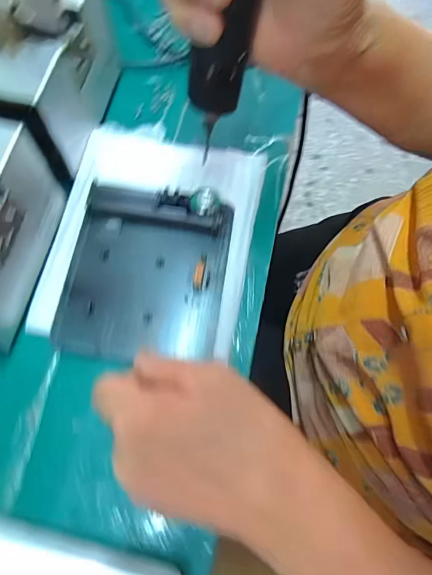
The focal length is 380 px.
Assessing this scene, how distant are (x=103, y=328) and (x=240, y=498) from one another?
5.78 inches

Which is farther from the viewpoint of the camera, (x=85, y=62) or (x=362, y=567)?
(x=85, y=62)

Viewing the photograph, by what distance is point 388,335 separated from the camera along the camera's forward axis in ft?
0.866

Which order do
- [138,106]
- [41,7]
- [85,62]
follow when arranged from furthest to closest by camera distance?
1. [138,106]
2. [85,62]
3. [41,7]

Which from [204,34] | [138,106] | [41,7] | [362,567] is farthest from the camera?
[138,106]

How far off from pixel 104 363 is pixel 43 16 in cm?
22.6

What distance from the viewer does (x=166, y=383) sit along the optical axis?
20.1 centimetres

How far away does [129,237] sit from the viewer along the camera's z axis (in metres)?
0.287

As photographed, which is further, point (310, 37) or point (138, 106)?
point (138, 106)

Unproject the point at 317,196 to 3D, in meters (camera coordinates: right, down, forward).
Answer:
(0.313, -0.279, 1.207)

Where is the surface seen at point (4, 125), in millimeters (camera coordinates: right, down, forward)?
(-125, -95, 228)

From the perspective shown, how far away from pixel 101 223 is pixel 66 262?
1.56 inches

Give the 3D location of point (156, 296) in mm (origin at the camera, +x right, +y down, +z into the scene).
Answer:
(-43, 7, 271)

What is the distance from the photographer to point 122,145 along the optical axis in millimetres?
319

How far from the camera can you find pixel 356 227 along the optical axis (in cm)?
41.9

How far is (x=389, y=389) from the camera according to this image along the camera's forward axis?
0.250 m

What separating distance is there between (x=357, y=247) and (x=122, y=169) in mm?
222

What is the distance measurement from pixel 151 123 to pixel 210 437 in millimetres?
272

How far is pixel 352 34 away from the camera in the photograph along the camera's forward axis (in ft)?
0.723

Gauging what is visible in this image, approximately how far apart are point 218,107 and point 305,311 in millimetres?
210

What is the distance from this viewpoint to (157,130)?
33.1 cm

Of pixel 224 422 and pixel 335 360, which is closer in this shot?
pixel 224 422

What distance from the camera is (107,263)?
0.913ft
